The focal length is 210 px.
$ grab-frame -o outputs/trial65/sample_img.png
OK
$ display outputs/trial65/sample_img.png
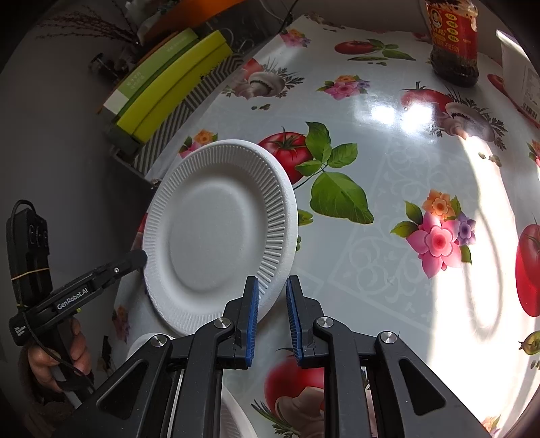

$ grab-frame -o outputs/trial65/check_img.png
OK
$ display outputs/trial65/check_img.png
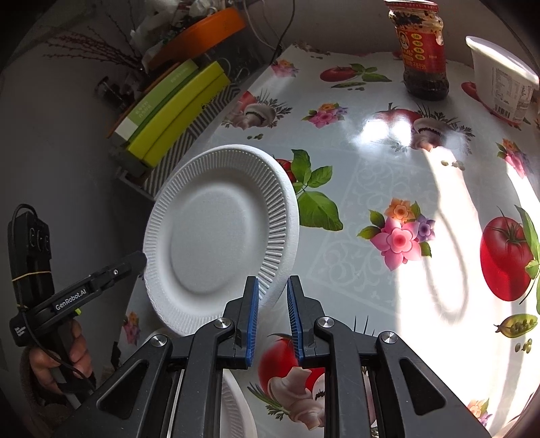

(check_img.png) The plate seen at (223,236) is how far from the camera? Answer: ~16.5 centimetres
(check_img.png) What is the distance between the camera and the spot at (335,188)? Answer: ~17.6 centimetres
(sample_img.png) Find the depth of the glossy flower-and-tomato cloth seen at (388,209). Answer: ~11.8 centimetres
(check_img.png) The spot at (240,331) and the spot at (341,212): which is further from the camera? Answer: the spot at (341,212)
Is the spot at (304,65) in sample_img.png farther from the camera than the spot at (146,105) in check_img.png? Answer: no
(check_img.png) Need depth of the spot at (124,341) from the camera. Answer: ~23.5 centimetres
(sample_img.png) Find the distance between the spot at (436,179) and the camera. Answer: ~10.7 centimetres
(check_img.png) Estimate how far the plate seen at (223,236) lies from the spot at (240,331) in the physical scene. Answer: ~9.9 centimetres
